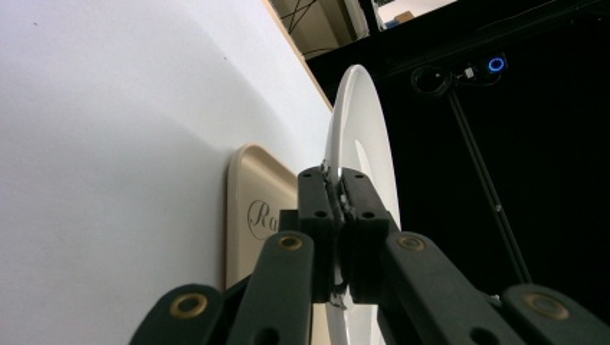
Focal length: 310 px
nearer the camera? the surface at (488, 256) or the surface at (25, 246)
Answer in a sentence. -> Between the surface at (25, 246) and the surface at (488, 256), the nearer to the camera turns out to be the surface at (25, 246).
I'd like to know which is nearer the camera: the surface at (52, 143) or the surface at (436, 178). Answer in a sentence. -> From the camera's viewpoint, the closer of the surface at (52, 143) and the surface at (436, 178) is the surface at (52, 143).
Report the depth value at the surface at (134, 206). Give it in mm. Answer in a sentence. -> The range from the camera to the surface at (134, 206) is 140 mm.
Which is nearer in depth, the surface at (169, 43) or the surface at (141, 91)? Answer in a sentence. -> The surface at (169, 43) and the surface at (141, 91) differ in depth, and the closer of them is the surface at (141, 91).
